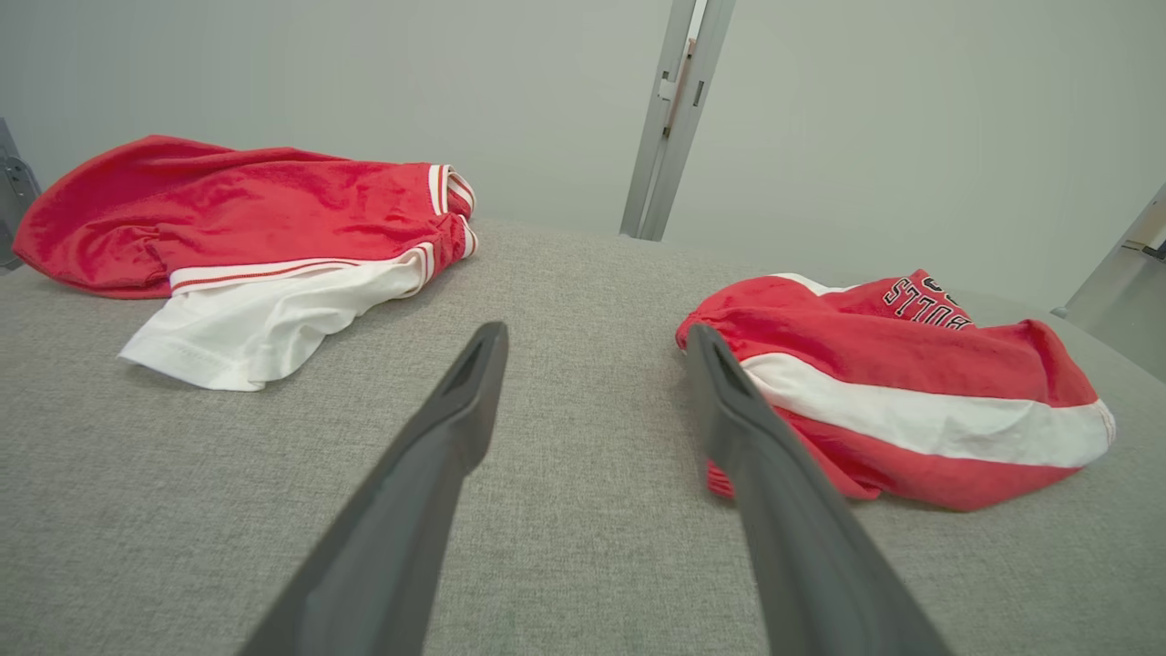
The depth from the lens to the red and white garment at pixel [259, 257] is 11 inches.
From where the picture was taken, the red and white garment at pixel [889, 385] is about 9 inches away.
